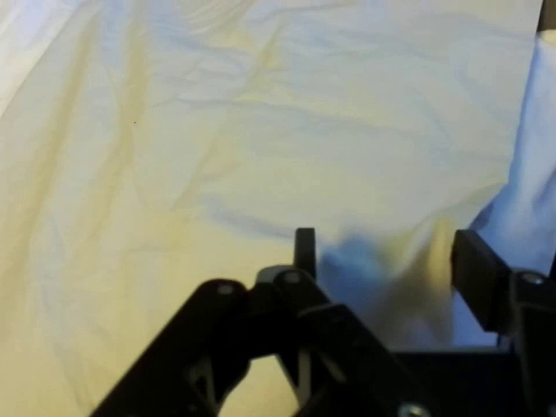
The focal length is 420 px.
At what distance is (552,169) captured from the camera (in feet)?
0.733

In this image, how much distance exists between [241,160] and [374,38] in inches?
4.88

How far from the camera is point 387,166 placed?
210 millimetres

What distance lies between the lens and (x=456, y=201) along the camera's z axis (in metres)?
0.196

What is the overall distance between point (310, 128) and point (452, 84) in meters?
0.086

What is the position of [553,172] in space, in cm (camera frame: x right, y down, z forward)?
(15.1, -2.0, 22.5)

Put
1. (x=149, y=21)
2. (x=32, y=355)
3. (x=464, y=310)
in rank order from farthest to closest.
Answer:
1. (x=149, y=21)
2. (x=32, y=355)
3. (x=464, y=310)

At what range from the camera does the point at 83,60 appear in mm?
344

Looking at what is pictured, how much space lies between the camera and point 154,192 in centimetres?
23.8

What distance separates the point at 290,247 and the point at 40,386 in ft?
0.463

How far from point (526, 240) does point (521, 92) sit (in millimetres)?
84

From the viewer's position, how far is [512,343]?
91 mm

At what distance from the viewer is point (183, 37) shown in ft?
1.043

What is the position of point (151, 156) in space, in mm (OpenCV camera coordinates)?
(-73, -30, 252)

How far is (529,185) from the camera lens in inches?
8.41

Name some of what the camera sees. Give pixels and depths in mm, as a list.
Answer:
- pale cloth (191, 150): 243 mm

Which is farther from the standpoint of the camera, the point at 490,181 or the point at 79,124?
the point at 79,124

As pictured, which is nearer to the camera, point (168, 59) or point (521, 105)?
point (521, 105)
